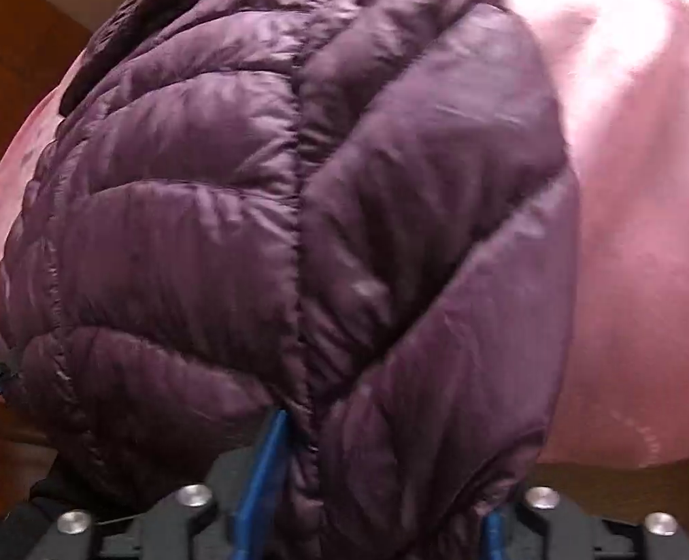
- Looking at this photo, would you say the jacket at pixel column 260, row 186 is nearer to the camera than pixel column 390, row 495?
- No
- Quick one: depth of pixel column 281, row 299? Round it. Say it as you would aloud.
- Eleven centimetres
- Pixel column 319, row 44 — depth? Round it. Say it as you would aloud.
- Twelve centimetres
